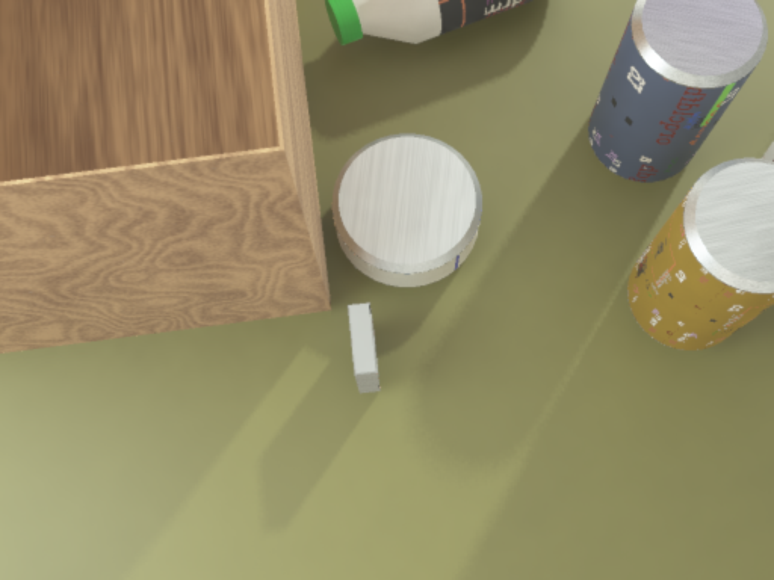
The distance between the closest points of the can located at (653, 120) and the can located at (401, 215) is 0.078 m.
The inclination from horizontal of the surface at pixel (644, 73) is 89°.
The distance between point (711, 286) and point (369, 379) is 0.177 m.
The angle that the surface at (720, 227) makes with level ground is 0°.
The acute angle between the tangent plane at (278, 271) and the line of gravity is 0°.
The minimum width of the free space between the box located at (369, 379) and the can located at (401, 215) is 0.026 m.
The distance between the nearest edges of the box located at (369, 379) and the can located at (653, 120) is 0.170 m.
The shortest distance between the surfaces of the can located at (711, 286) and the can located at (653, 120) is 0.038 m.
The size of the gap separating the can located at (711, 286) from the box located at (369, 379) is 0.147 m.
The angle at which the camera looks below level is 73°.
